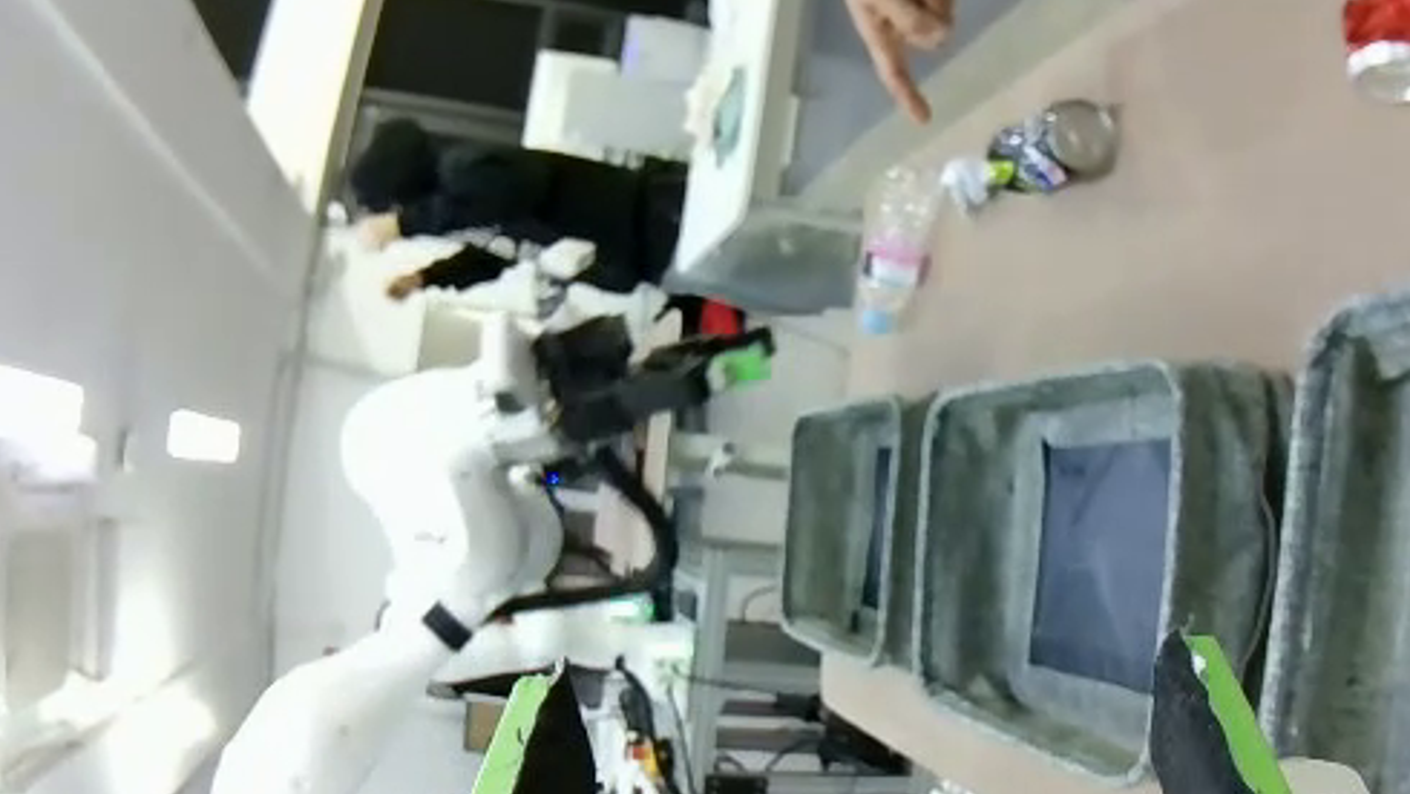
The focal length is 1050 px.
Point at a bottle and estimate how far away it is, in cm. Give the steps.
Location: (902, 214)
Endpoints: (878, 333), (909, 169)
Size in the image = sqrt((909 - 878)**2 + (333 - 169)**2) = 167 px
Real size ~ 16.8 cm
Depth = focal length * real size / size in the image = 1050 * 16.8 / 167 = 105.6 cm
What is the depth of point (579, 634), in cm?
239.2
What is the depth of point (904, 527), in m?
0.80
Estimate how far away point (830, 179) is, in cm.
415.2
